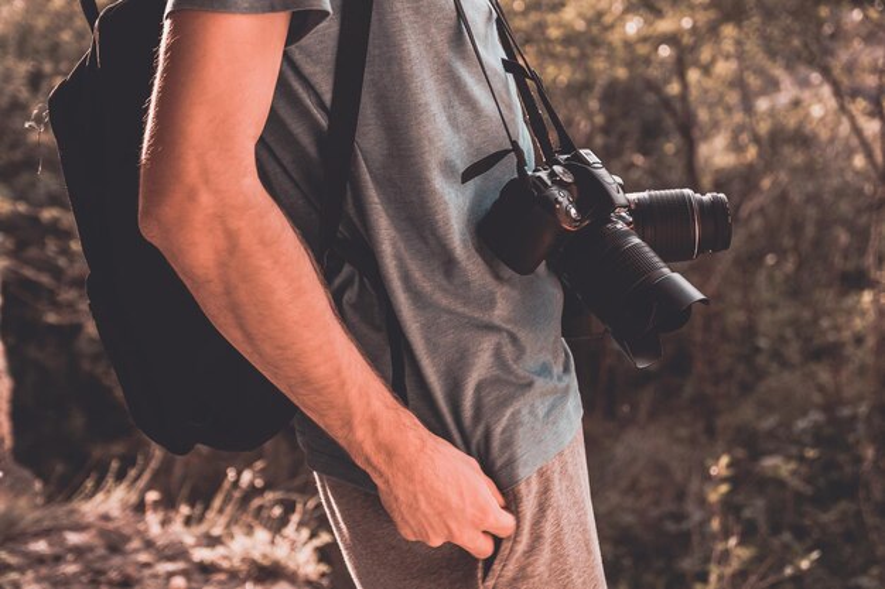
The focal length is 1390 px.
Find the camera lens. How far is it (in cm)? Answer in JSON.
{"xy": [626, 287], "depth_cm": 109.7}
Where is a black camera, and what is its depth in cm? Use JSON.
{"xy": [610, 243], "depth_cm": 112.6}
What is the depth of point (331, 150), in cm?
102.5
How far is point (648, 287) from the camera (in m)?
1.083
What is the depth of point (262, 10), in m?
0.899
